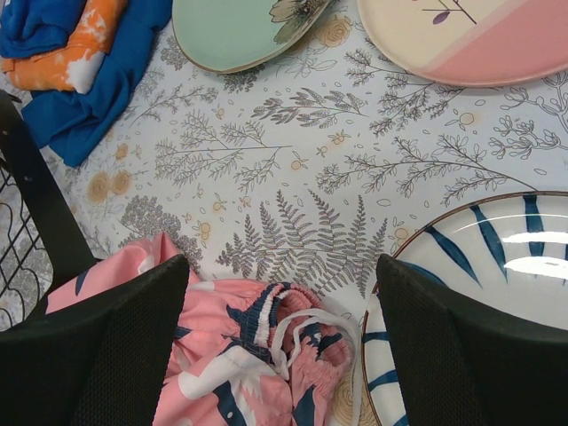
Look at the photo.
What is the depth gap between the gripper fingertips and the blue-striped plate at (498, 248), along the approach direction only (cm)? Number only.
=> 4.4
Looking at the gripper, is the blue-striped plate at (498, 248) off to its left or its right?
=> right
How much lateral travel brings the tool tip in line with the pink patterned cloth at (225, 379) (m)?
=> left: 0.035
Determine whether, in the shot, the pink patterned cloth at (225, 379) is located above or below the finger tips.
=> below
